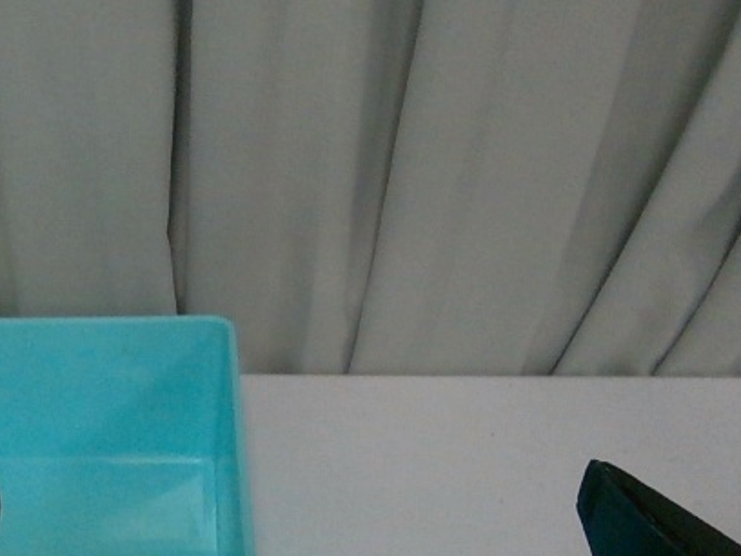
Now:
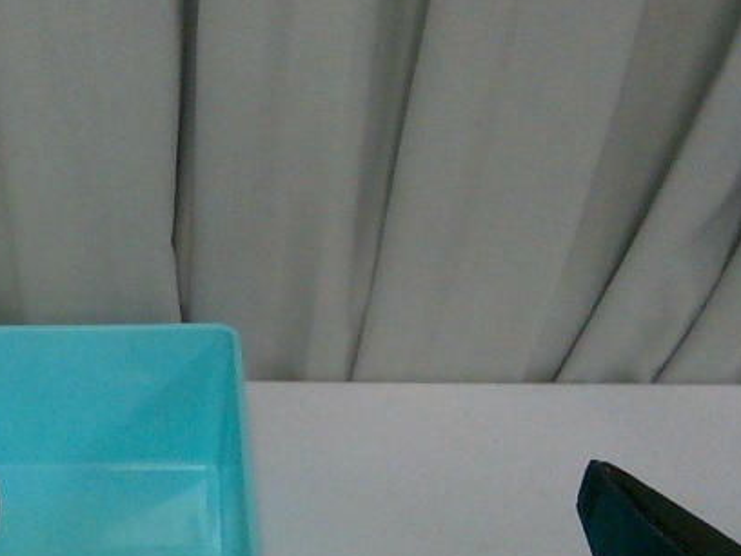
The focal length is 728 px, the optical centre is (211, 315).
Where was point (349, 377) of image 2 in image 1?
[346, 369]
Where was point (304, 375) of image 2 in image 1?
[300, 367]
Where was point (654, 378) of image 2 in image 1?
[653, 371]
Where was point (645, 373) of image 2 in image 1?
[644, 365]
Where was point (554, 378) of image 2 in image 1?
[553, 371]
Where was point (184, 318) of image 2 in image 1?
[179, 311]
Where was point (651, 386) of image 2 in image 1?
[650, 378]
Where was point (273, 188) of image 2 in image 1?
[269, 179]
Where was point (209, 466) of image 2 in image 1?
[204, 459]
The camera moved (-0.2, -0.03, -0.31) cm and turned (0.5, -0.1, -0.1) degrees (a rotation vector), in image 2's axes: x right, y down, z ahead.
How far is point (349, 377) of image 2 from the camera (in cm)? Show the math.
Same point in image 1: (346, 369)
Lens distortion: small
With the camera's turn undone = (346, 369) rotated by (-0.5, 0.1, 0.1) degrees = (347, 376)
Shift in x = 347 - 349 = -2 px, too small to triangulate
Depth ~ 54.1 cm
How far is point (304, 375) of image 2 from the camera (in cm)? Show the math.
Same point in image 1: (300, 367)
Lens distortion: small
With the camera's turn undone = (300, 367) rotated by (-0.5, 0.1, 0.1) degrees = (301, 374)
Shift in x = 301 - 304 = -3 px, too small to triangulate
Depth ~ 53.9 cm
